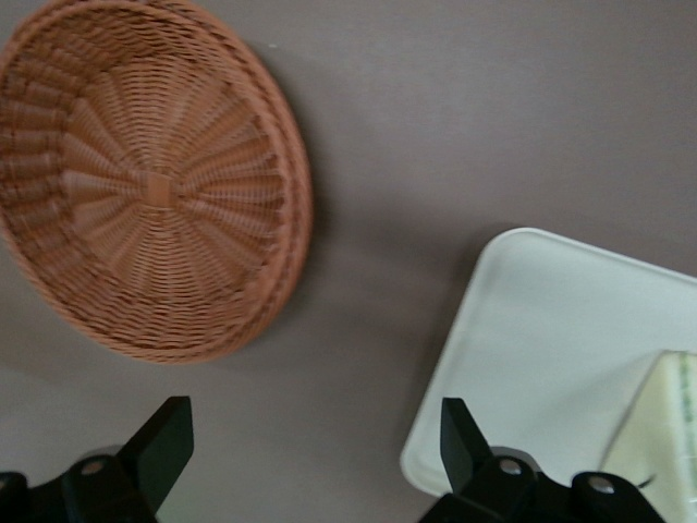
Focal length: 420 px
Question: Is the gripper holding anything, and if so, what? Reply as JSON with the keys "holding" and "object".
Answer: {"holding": false, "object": null}

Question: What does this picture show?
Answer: A round woven basket and a white tray with a pale, green-striped item on it rest on a grey surface, with dark gripper fingers in the foreground.

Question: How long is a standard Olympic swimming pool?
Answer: A standard Olympic swimming pool is 50 metres long.

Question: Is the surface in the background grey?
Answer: Yes, the surface is grey.

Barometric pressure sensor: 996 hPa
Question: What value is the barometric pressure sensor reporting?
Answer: The barometric pressure sensor is reporting 996 hPa.

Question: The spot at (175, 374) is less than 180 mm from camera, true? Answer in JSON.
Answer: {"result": false}

